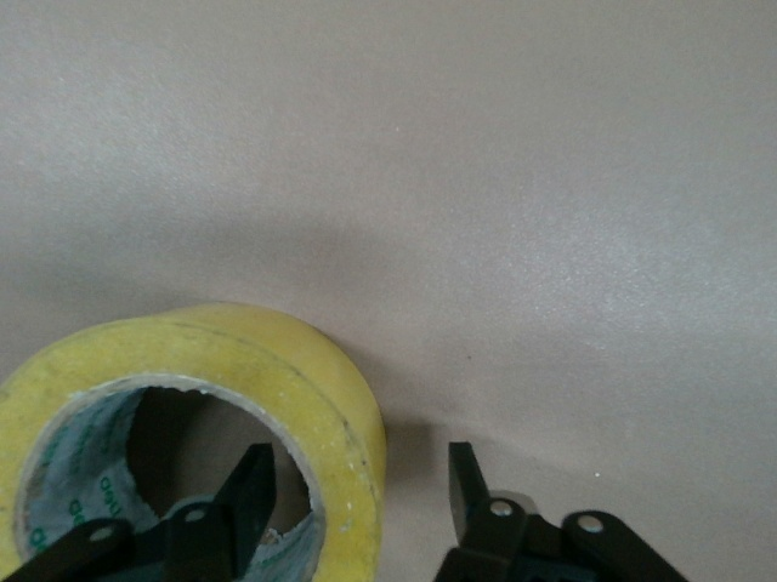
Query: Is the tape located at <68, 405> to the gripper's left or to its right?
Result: left
